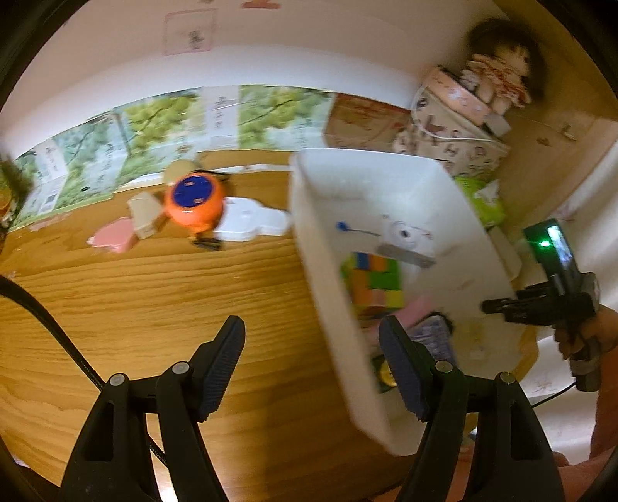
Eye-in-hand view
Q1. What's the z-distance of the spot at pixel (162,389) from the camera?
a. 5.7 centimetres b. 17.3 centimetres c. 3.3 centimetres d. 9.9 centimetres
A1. a

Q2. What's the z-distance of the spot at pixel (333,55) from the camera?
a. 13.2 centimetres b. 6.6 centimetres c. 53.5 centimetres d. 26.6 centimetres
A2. d

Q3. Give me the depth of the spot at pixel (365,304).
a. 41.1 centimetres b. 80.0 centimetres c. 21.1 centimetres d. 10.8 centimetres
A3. c

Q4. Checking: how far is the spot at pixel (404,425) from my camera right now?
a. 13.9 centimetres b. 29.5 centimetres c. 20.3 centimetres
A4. c

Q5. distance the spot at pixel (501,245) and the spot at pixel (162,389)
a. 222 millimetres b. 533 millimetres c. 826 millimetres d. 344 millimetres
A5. b

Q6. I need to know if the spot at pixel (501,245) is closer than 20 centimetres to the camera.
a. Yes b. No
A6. b

